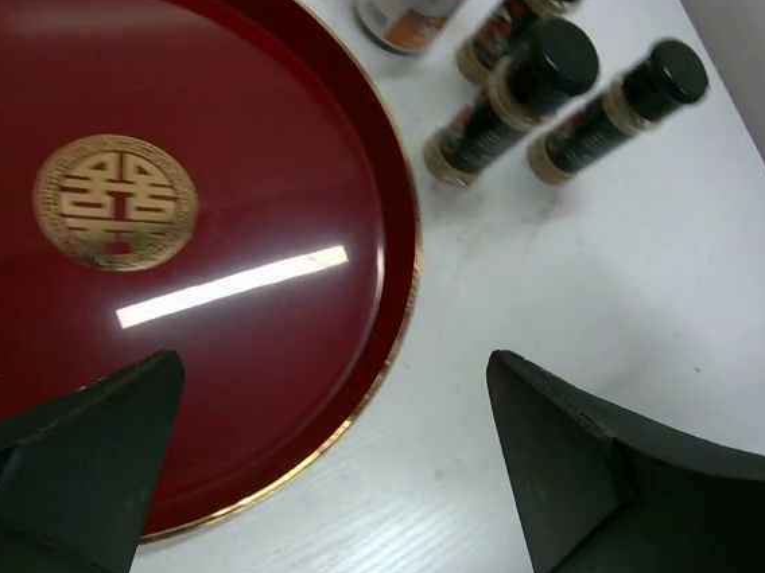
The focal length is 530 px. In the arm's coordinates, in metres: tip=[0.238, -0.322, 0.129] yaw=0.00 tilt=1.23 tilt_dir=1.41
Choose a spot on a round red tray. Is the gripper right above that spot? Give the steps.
Round red tray: at (169, 168)
Spot straight below the gripper: (245, 409)
Error right in the image ≈ -0.046 m
Error up in the image ≈ 0.117 m
Image right, in the arm's axes = (cos(yaw), sin(yaw)) = (cos(0.00), sin(0.00)) = (1.000, 0.000)
Image up, in the arm's axes = (-sin(yaw), cos(yaw)) = (0.000, 1.000)
Move = error right × image right + error up × image up = -0.046 × (1.000, 0.000) + 0.117 × (0.000, 1.000) = (-0.046, 0.117) m
Goal = tip + move = (0.238, -0.322) + (-0.046, 0.117) = (0.192, -0.205) m
Length of the move = √((-0.046)² + 0.117²) = 0.126 m
Lined up (within 0.02 m)? 0.126 ≥ 0.02, so no
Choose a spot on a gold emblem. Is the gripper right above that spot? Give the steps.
Gold emblem: at (115, 202)
Spot straight below the gripper: (245, 409)
Error right in the image ≈ -0.068 m
Error up in the image ≈ 0.094 m
Image right, in the arm's axes = (cos(yaw), sin(yaw)) = (cos(0.00), sin(0.00)) = (1.000, 0.000)
Image up, in the arm's axes = (-sin(yaw), cos(yaw)) = (0.000, 1.000)
Move = error right × image right + error up × image up = -0.068 × (1.000, 0.000) + 0.094 × (0.000, 1.000) = (-0.068, 0.094) m
Goal = tip + move = (0.238, -0.322) + (-0.068, 0.094) = (0.170, -0.228) m
Length of the move = √((-0.068)² + 0.094²) = 0.116 m
Lined up (within 0.02 m)? 0.116 ≥ 0.02, so no
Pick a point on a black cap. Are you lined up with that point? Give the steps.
Black cap: at (670, 81)
Spot straight below the gripper: (245, 409)
Error right in the image ≈ 0.194 m
Error up in the image ≈ 0.168 m
Image right, in the arm's axes = (cos(yaw), sin(yaw)) = (cos(0.00), sin(0.00)) = (1.000, 0.000)
Image up, in the arm's axes = (-sin(yaw), cos(yaw)) = (0.000, 1.000)
Move = error right × image right + error up × image up = 0.194 × (1.000, 0.000) + 0.168 × (0.000, 1.000) = (0.194, 0.168) m
Goal = tip + move = (0.238, -0.322) + (0.194, 0.168) = (0.432, -0.154) m
Length of the move = √(0.194² + 0.168²) = 0.257 m
Lined up (within 0.02 m)? 0.257 ≥ 0.02, so no
